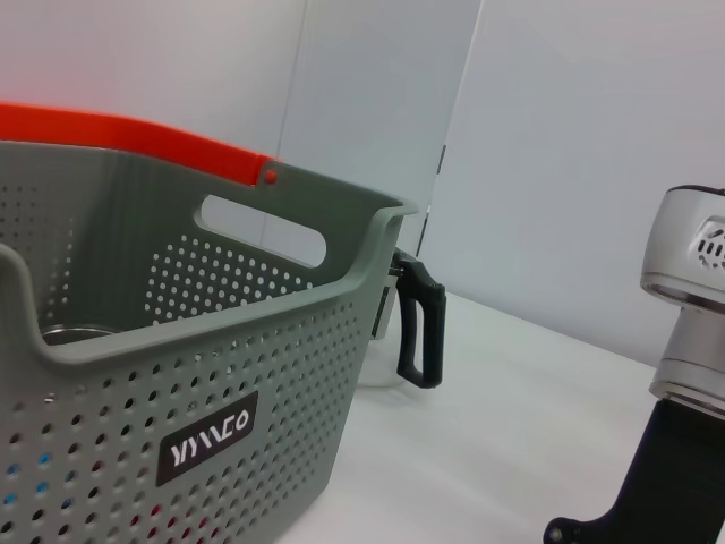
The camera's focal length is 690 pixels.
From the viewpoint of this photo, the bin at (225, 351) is 27.2 cm away.
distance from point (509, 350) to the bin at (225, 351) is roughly 59.2 cm
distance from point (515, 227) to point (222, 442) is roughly 75.5 cm
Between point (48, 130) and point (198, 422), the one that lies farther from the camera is point (48, 130).
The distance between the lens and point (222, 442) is 29.0 cm.
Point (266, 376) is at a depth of 30.7 cm.
